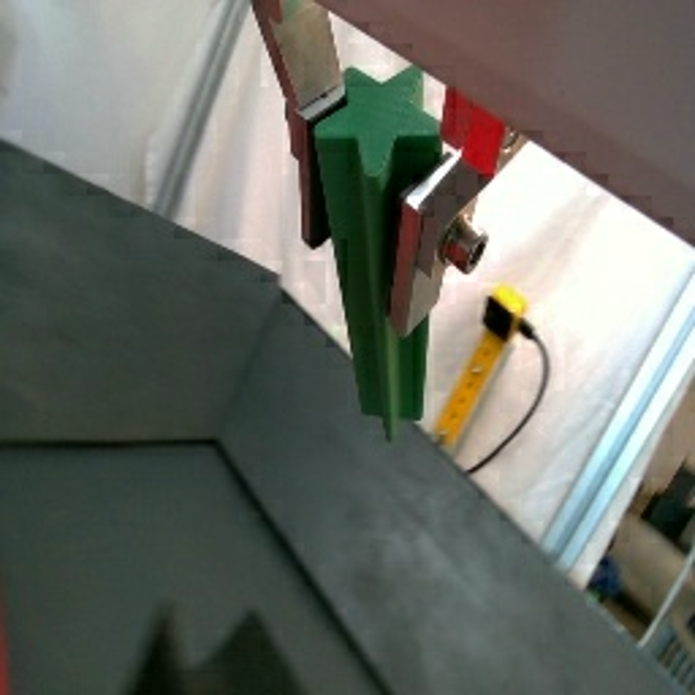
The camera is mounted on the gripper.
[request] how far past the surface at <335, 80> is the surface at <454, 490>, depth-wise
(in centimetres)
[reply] Approximately 39.0cm.
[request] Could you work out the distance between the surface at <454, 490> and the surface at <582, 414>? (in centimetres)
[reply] Approximately 19.2cm.
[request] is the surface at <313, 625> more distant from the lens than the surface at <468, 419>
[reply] No.
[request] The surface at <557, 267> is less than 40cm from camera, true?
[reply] No.
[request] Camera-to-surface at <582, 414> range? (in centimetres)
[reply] Approximately 55.0cm.
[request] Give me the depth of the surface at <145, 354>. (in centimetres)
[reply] Approximately 48.0cm.
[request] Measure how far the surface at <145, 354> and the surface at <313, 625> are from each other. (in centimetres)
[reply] Approximately 28.7cm.
